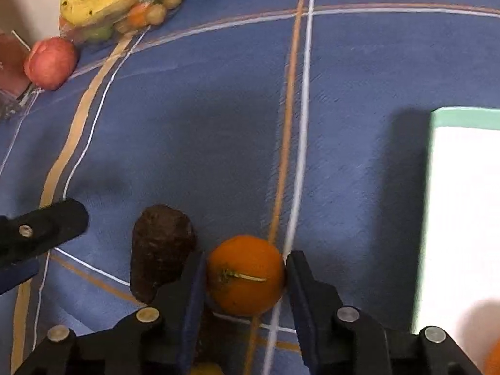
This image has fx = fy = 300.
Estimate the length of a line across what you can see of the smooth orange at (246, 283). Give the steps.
Actual span ≈ 3.5 cm
Edge pixels: (246, 234), (246, 315)
Apparent span = 315 - 234 = 81 px
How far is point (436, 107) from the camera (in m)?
0.137
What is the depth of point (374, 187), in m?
0.138
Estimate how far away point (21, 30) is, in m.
0.437
